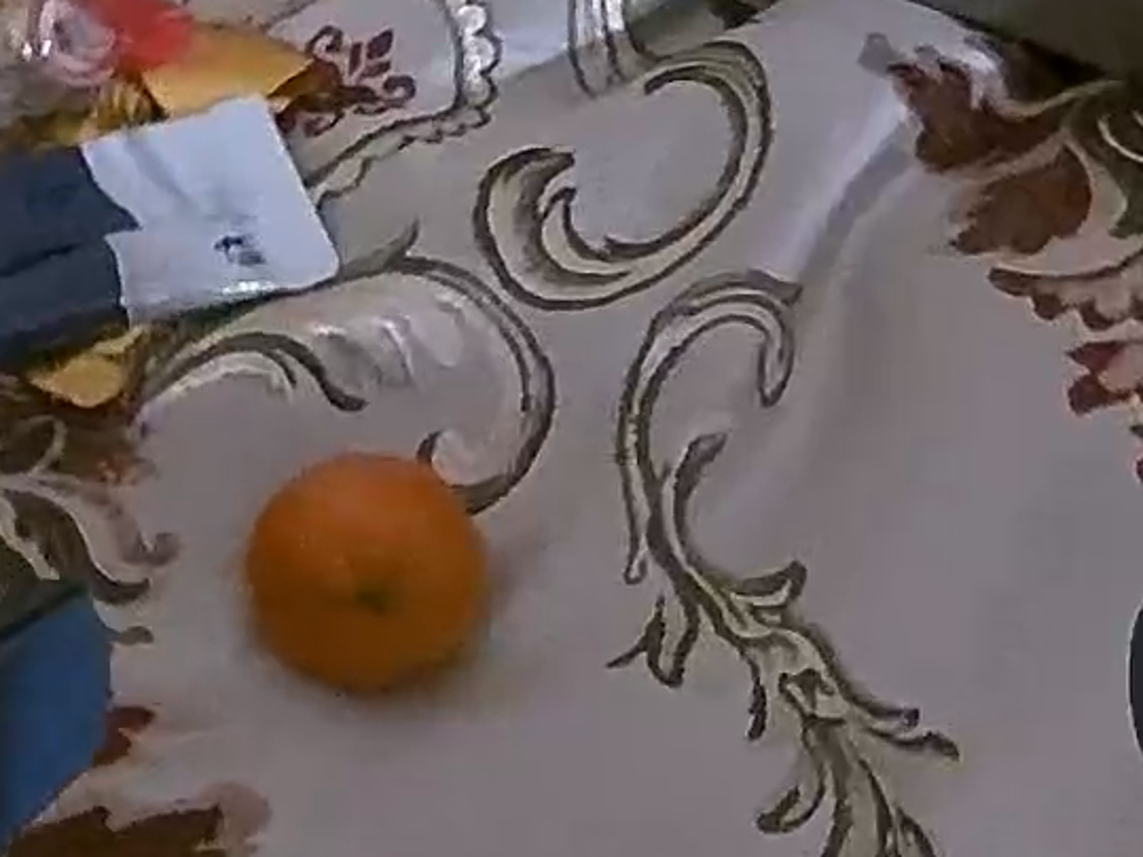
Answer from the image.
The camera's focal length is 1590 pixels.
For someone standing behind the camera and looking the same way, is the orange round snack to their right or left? left
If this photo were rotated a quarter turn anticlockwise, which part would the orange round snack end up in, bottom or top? bottom
